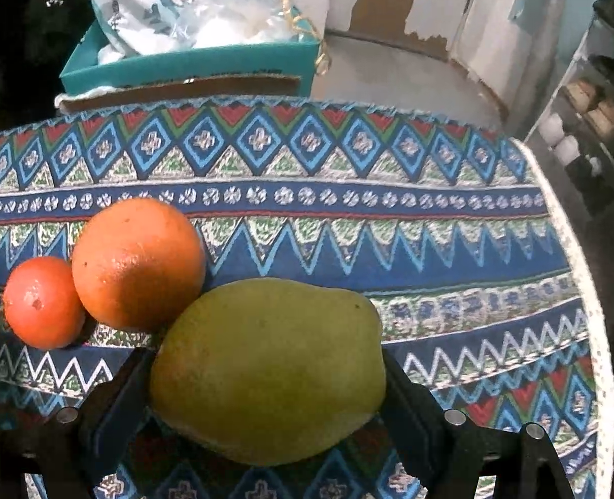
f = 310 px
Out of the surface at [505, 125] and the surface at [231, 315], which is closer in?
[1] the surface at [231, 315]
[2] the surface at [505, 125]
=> [1] the surface at [231, 315]
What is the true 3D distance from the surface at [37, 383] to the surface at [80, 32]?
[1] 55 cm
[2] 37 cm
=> [1] 55 cm
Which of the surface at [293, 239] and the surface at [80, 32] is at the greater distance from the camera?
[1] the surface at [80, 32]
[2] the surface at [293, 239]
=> [1] the surface at [80, 32]
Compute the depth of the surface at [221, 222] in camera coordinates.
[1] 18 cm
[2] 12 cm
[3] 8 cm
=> [1] 18 cm
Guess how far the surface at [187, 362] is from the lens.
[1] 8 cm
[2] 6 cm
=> [1] 8 cm
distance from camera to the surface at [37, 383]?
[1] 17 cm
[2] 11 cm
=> [2] 11 cm
